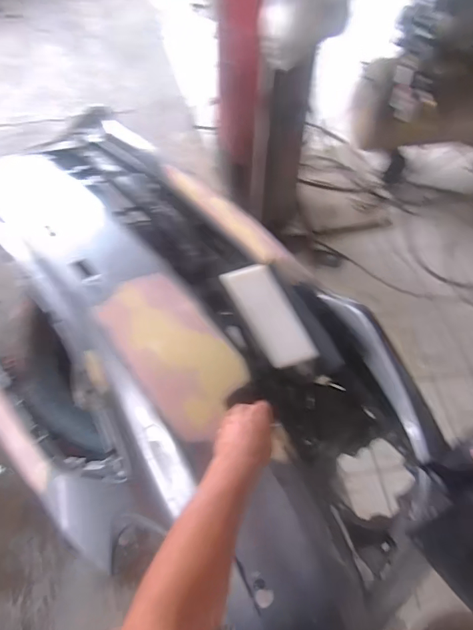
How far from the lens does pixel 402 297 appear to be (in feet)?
6.421

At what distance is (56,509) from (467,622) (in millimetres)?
1246

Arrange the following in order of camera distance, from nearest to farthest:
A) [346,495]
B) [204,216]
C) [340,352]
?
1. [340,352]
2. [204,216]
3. [346,495]

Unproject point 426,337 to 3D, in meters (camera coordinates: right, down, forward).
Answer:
(0.772, 0.109, 1.903)

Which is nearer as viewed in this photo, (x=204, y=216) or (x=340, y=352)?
(x=340, y=352)

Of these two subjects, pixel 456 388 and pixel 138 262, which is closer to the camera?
pixel 138 262

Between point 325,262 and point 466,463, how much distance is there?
5.829ft

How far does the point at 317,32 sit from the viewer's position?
1514 millimetres

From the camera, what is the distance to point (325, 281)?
79.17 inches

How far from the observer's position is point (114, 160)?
1.118 m

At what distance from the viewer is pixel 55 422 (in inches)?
28.11

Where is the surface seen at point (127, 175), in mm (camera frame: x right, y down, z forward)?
(-247, -304, 1066)

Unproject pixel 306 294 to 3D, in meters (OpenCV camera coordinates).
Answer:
(0.116, -0.028, 0.792)

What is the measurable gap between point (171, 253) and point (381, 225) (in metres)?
1.700

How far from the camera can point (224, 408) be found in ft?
2.227

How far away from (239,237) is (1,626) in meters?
1.377

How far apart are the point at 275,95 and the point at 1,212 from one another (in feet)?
3.425

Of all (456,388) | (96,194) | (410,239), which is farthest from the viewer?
(410,239)

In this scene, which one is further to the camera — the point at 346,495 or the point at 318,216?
the point at 318,216

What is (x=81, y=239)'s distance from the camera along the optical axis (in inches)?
35.20

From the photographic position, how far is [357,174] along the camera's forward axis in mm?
2545

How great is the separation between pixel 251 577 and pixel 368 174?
2.296 meters

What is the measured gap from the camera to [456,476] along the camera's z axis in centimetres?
57.9
